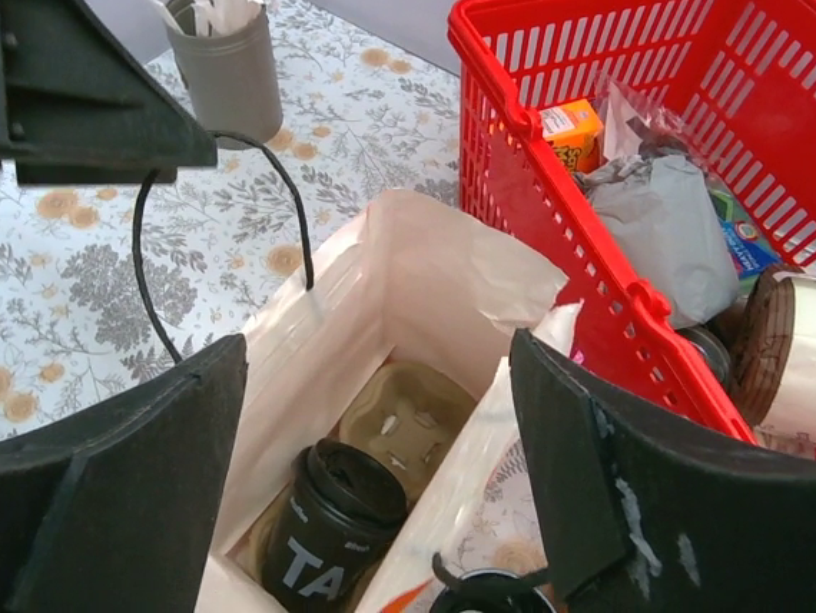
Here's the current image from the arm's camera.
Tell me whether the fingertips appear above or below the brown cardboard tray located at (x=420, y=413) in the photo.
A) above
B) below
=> A
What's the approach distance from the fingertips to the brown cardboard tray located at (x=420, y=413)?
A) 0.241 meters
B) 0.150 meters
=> B
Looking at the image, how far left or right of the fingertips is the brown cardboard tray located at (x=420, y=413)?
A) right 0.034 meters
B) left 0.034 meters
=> A
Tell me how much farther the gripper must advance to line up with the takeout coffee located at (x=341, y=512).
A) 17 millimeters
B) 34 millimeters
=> B
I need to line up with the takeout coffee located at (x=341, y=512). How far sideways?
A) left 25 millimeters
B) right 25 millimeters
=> A
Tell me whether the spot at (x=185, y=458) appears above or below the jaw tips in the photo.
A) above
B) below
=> B
